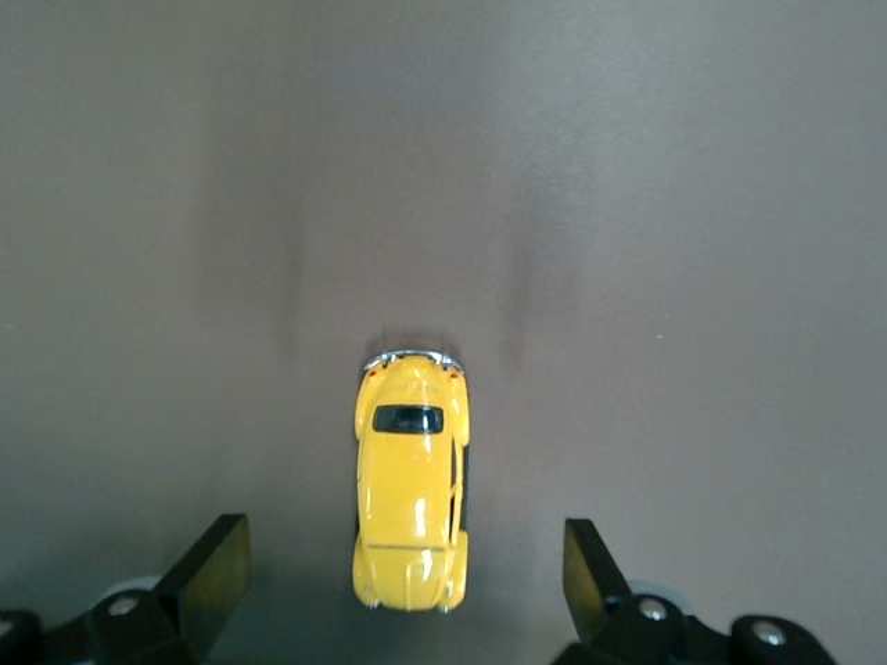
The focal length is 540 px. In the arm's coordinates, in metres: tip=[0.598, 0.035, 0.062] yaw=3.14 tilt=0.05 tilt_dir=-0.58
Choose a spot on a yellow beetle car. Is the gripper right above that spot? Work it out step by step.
Yellow beetle car: at (410, 414)
Going straight down, the gripper lands at: (420, 488)
Error right in the image ≈ -0.003 m
Error up in the image ≈ 0.027 m
Image right, in the arm's axes = (cos(yaw), sin(yaw)) = (cos(3.14), sin(3.14)) = (-1.000, 0.002)
Image up, in the arm's axes = (-sin(yaw), cos(yaw)) = (-0.002, -1.000)
Move = error right * image right + error up * image up = -0.003 * (-1.000, 0.002) + 0.027 * (-0.002, -1.000) = (0.003, -0.027) m
Target = tip + move = (0.598, 0.035) + (0.003, -0.027) = (0.601, 0.008) m
Length of the move = sqrt(0.003^2 + (-0.027)^2) = 0.027 m
Lined up (within 0.02 m)? 0.027 >= 0.02, so no
